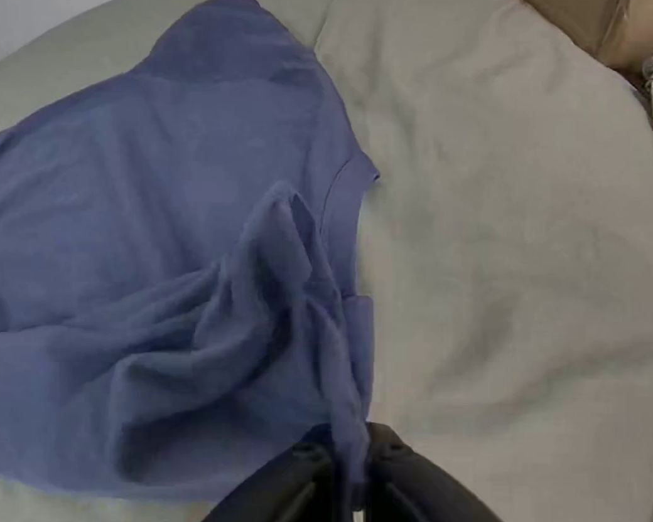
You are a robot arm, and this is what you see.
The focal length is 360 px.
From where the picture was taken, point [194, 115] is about 27 centimeters away.
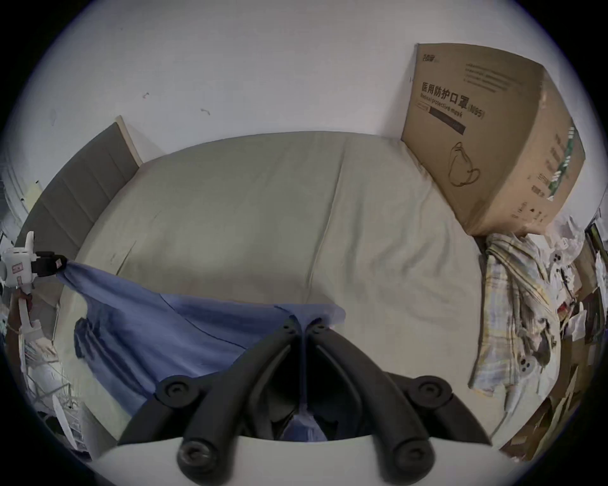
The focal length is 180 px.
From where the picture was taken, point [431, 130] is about 45 centimeters away.
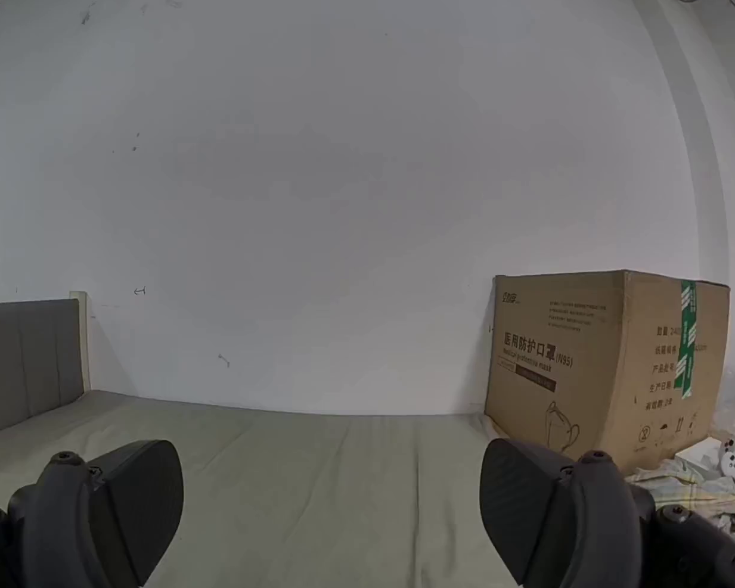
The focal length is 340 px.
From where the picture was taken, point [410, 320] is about 112 centimeters away.
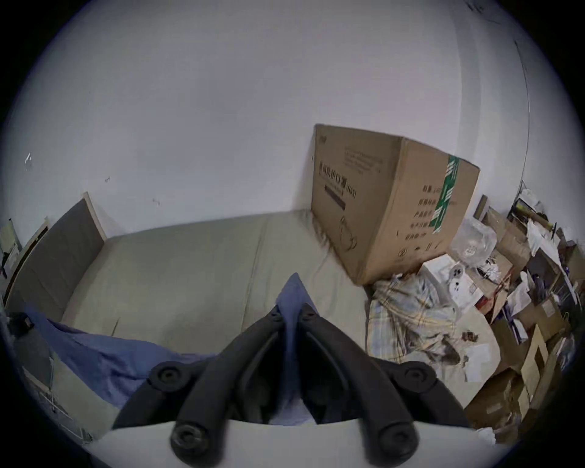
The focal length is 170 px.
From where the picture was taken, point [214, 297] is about 52 centimeters away.
